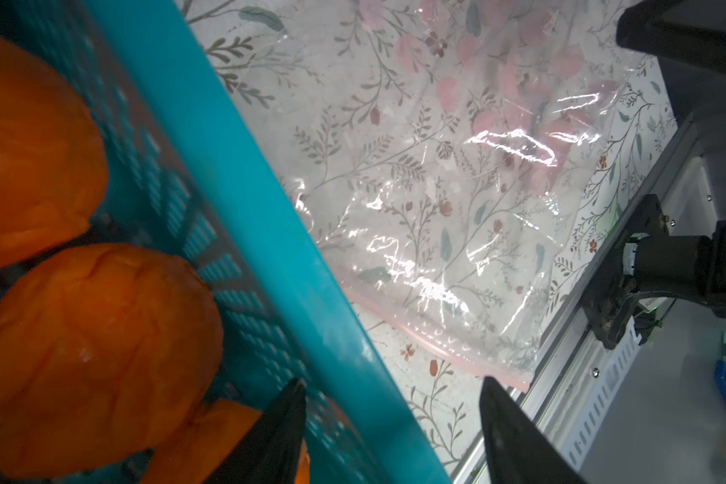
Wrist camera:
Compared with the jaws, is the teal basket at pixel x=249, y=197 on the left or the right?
left
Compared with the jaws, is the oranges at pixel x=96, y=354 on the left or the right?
left
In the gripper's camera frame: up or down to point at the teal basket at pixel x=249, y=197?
up
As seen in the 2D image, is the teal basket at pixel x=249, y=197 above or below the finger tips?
above
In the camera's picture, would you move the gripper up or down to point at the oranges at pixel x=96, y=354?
up
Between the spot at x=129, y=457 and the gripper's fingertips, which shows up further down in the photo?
the spot at x=129, y=457
